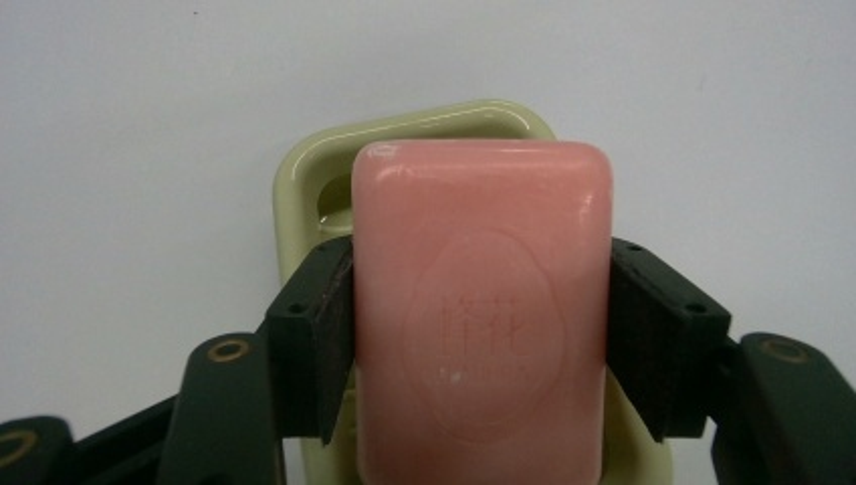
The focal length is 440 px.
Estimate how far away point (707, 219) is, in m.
0.15
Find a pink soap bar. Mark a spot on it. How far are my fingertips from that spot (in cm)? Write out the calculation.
Where the fingertips would meet: pixel (465, 271), depth: about 11.4 cm
Pink soap bar: pixel (483, 213), depth: about 8.0 cm
Ahead = object depth - fingertip depth = 8.0 - 11.4 = -3.4 cm
Right of the fingertips: about 0.0 cm
Down from the fingertips: about -1.3 cm
Distance = sqrt(ahead^2 + right^2 + down^2) = sqrt((-3.4)^2 + 0.0^2 + (-1.3)^2) = 3.6 cm
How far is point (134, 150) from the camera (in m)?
0.17
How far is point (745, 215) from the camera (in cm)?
15.6
